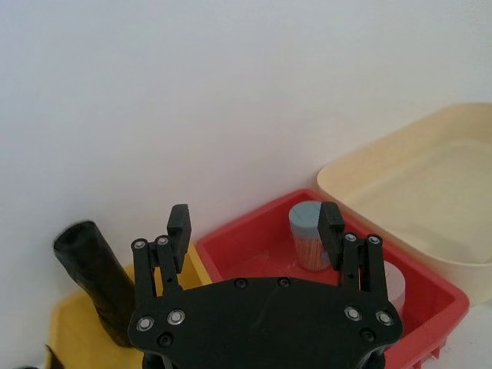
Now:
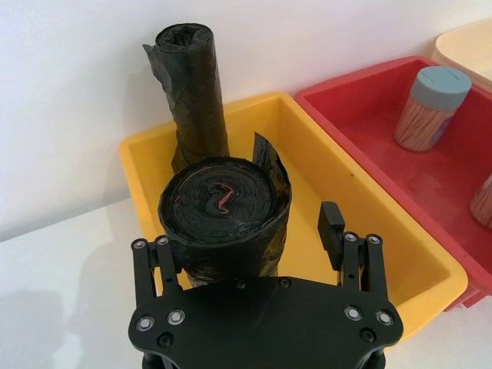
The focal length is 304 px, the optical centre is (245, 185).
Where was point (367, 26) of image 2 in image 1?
[245, 181]
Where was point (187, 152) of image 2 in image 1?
[100, 310]
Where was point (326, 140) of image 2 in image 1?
hidden
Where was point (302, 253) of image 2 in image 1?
out of view
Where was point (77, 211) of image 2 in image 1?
out of view
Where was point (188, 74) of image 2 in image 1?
[77, 262]
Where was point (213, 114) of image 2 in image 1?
[109, 282]
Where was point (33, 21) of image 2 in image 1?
out of view
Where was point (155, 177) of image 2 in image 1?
[86, 330]
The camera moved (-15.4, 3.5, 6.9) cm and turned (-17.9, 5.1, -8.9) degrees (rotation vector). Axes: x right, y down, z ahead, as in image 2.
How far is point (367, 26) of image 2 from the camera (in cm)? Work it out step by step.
Match in image 1: (245, 181)
Lens distortion: small
Without the rotation = (245, 181) rotated by (17.9, -5.1, 8.9) degrees = (225, 80)
Parallax in x = 225 - 367 = -142 px
Pixels from centre = 225 - 245 = -20 px
Depth = (focal length * move right - pixels from centre * move ahead) / parallax = (304 * (-15.4) - (-20) * 6.9) / (-142) = (-4681.6 - (-138)) / (-142) = -4543.6 / (-142) = 32.0 cm
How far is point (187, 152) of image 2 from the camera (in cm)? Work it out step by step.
Match in image 1: (100, 310)
Lens distortion: small
Without the rotation = (100, 310) rotated by (17.9, -5.1, 8.9) degrees = (66, 187)
Parallax in x = 66 - 187 = -121 px
Pixels from centre = 66 - 245 = -179 px
Depth = (focal length * move right - pixels from centre * move ahead) / parallax = (304 * (-15.4) - (-179) * 6.9) / (-121) = (-4681.6 - (-1235.1)) / (-121) = -3446.5 / (-121) = 28.5 cm
